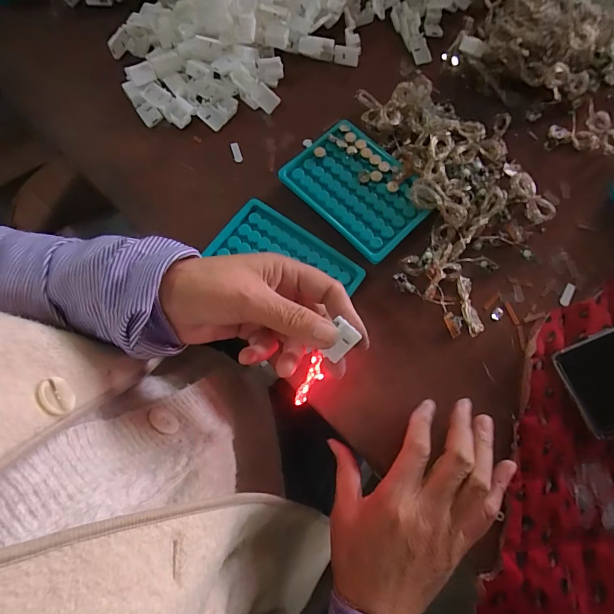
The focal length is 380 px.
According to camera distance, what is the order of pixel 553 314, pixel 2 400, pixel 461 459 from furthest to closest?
pixel 553 314 → pixel 461 459 → pixel 2 400

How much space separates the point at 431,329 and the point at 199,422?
0.216 meters

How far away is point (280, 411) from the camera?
1.529 ft

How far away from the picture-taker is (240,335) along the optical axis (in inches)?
12.06

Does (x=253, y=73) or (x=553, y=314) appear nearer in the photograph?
(x=553, y=314)

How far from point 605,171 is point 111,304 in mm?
486

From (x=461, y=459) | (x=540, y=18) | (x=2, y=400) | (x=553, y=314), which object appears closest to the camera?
(x=2, y=400)

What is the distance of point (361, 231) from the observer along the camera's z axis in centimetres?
35.9

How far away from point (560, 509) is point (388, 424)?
14.4 centimetres

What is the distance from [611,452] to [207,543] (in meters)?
0.319

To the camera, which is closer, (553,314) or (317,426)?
(553,314)

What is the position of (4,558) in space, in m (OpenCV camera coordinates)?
(-0.124, 0.103, 0.158)

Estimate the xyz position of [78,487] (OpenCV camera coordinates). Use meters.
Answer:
(-0.123, 0.097, 0.206)

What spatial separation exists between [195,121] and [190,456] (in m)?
0.333

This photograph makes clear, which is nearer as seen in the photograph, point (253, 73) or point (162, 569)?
point (162, 569)

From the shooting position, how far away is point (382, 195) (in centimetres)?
37.3

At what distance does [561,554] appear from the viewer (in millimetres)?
291

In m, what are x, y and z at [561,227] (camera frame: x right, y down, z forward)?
(0.253, -0.079, 0.383)

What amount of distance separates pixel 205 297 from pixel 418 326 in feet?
0.639

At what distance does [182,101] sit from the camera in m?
0.398

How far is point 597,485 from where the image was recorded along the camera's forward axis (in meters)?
0.307

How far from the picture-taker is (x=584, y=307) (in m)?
0.348

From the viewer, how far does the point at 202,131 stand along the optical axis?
40.7 cm
